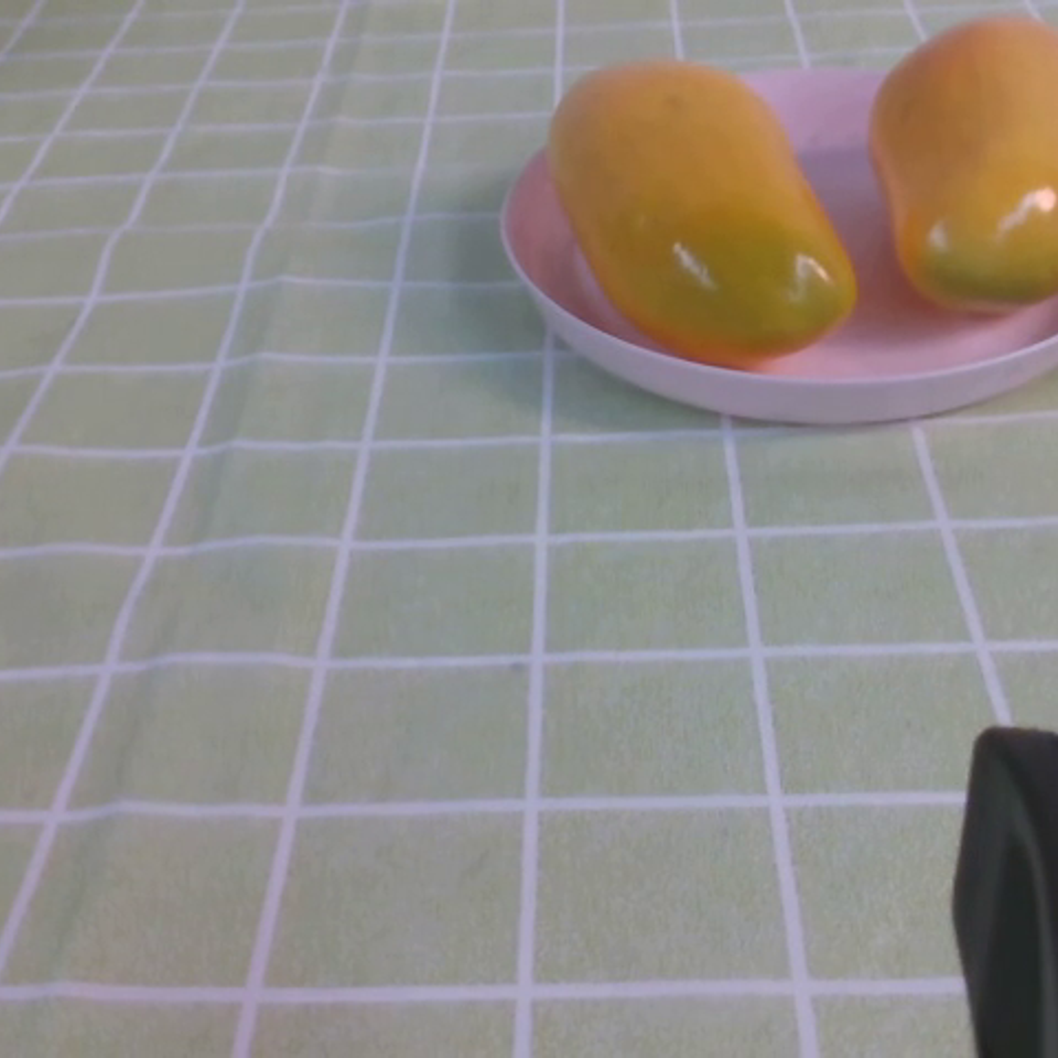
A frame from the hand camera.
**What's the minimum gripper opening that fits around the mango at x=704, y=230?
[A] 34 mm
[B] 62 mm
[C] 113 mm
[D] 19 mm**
B

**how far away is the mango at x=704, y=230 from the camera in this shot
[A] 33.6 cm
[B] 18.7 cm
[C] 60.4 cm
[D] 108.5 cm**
A

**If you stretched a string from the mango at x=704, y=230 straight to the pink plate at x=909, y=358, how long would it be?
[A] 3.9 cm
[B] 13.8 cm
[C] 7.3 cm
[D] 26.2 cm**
C

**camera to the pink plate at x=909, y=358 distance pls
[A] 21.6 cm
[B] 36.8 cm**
B

